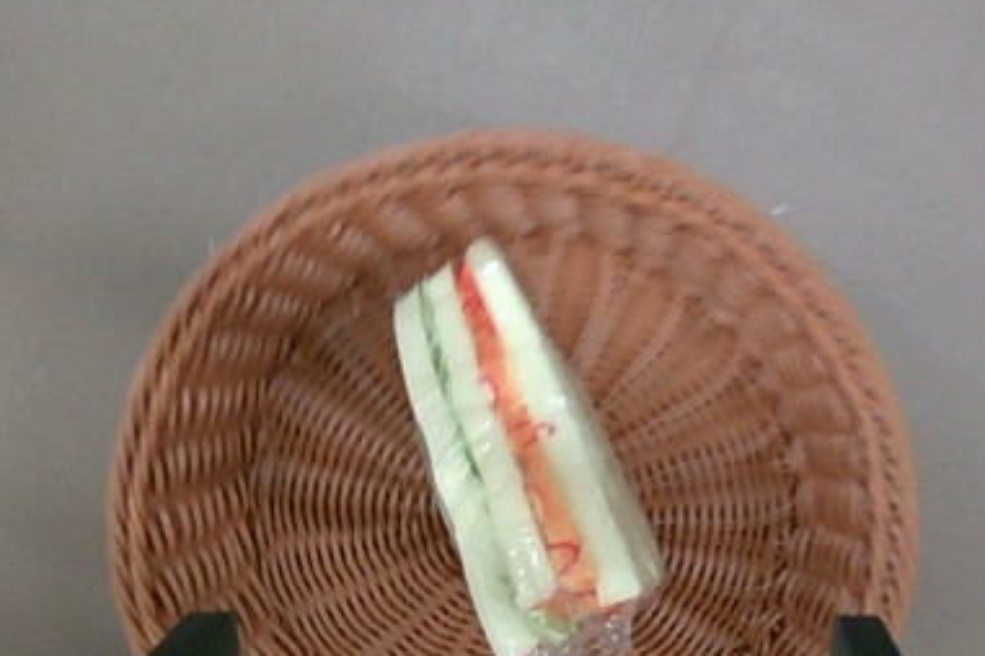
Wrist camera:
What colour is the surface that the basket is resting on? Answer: Grey
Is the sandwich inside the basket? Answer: Yes, it is
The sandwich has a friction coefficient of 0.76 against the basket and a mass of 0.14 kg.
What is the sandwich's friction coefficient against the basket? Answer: 0.76
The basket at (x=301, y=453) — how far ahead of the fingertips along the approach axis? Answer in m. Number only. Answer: 0.229
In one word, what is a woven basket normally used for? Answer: Holding
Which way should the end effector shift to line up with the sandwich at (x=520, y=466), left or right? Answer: left
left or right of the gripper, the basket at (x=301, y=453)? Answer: left
